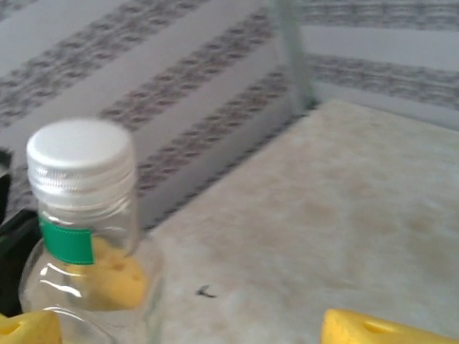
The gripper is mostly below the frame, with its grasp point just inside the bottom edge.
How far away along the pointing direction is the bottle at (94, 269) from the gripper fingertips?
1: 0.093 metres 2: 0.059 metres 3: 0.038 metres
2

Work out how far left or right the bottle at (94, 269) is from the claw.
1: left: 0.040 metres 2: right: 0.040 metres
1

